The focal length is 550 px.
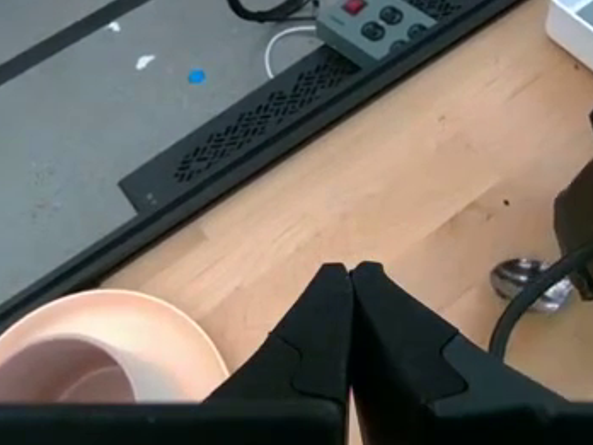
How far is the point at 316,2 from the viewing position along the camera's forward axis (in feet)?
5.218

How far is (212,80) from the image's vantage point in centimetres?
154.1

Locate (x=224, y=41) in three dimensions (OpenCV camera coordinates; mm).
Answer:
(-212, -528, 1591)

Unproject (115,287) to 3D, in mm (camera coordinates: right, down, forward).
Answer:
(-130, 46, 399)

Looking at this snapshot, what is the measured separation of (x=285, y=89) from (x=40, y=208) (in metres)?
0.938

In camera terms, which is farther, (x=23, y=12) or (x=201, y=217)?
(x=23, y=12)

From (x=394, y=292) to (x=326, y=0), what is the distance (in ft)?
5.391

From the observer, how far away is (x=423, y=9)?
0.806m

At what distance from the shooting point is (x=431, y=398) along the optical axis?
0.201 ft

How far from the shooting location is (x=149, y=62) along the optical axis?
1589mm

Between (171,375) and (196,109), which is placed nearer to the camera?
(171,375)

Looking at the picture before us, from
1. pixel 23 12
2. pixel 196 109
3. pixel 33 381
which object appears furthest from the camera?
pixel 23 12

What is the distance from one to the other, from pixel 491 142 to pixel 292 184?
0.510ft

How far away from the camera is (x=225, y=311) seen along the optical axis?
1.268ft

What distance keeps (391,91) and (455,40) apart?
0.229ft

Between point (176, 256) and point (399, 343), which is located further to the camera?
point (176, 256)

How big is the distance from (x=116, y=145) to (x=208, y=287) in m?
1.203

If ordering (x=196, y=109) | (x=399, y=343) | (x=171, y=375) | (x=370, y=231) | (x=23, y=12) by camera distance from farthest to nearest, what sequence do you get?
(x=23, y=12) → (x=196, y=109) → (x=370, y=231) → (x=171, y=375) → (x=399, y=343)

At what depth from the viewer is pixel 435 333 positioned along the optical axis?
75mm

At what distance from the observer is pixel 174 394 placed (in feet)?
1.145

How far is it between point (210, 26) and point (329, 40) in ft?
3.054

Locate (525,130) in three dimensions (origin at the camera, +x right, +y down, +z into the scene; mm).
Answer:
(176, -71, 418)

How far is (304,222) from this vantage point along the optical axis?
0.405 m
